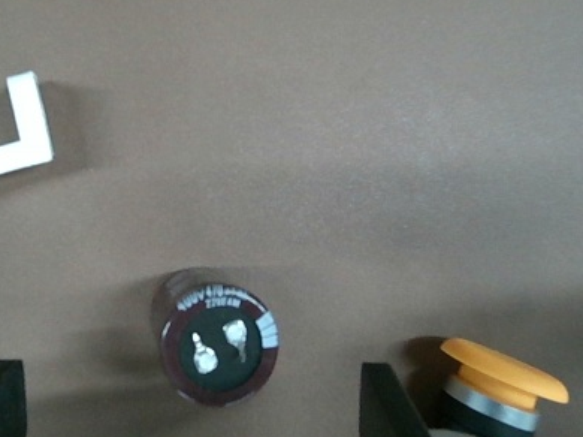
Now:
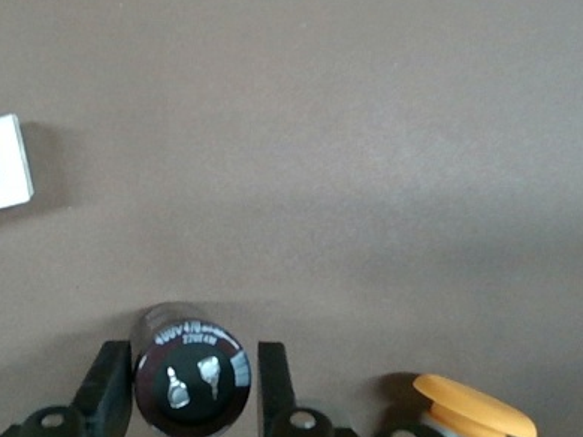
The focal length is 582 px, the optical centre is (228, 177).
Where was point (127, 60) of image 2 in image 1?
[148, 17]
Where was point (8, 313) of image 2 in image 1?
[30, 277]
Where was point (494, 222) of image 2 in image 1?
[522, 184]
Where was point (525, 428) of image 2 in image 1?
[556, 391]
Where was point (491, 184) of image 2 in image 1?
[519, 146]
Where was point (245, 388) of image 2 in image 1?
[273, 349]
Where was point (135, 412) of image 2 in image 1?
[160, 376]
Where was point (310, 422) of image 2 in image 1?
on the gripper
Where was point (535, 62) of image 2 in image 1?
[566, 19]
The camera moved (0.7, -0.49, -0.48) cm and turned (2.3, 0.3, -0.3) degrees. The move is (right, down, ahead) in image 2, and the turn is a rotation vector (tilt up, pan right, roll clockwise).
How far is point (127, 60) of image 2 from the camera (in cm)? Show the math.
Same point in image 1: (148, 17)
Lens distortion: small
Corrected for the turn = (148, 17) rotated by (-2.3, -0.3, 0.3) degrees = (146, 41)
Disparity in x = 146 - 127 = 19 px
Pixels from centre = 146 - 228 = -82 px
Depth = (focal length * move right - pixels from centre * move ahead) / disparity = (582 * 0.7 - (-82) * (-0.48)) / 19 = (407.4 - 39.36) / 19 = 368.04 / 19 = 19.4 cm
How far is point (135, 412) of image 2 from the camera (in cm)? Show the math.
Same point in image 1: (160, 376)
Lens distortion: small
Corrected for the turn = (160, 376) rotated by (-2.3, -0.3, 0.3) degrees = (155, 402)
Disparity in x = 155 - 135 = 20 px
Pixels from centre = 155 - 228 = -73 px
Depth = (focal length * move right - pixels from centre * move ahead) / disparity = (582 * 0.7 - (-73) * (-0.48)) / 20 = (407.4 - 35.04) / 20 = 372.36 / 20 = 18.6 cm
